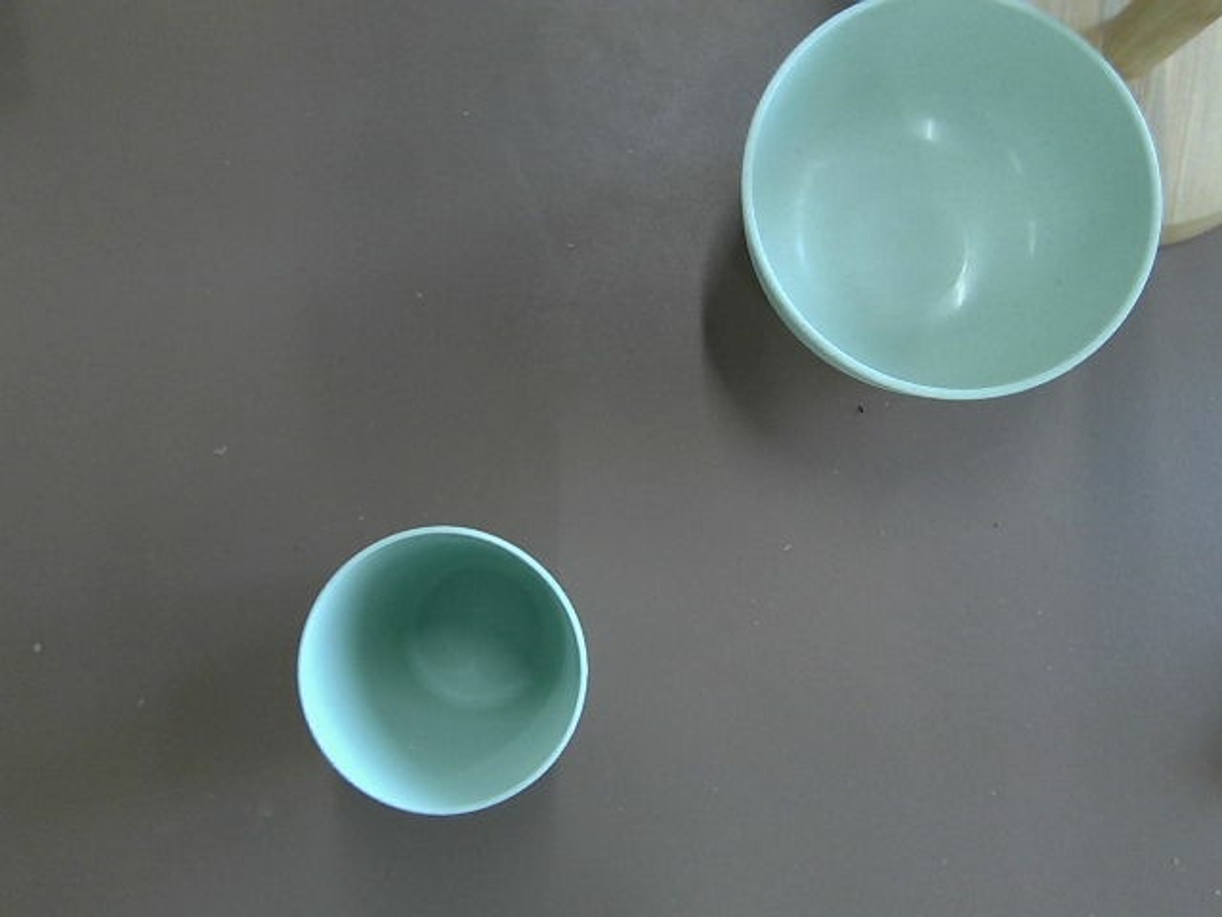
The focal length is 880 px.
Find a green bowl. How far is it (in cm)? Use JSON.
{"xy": [949, 190], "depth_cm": 32.4}
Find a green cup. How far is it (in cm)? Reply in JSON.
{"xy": [442, 671], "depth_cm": 31.7}
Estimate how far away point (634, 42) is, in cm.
33.8
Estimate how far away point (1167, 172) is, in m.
0.331
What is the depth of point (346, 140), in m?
0.332
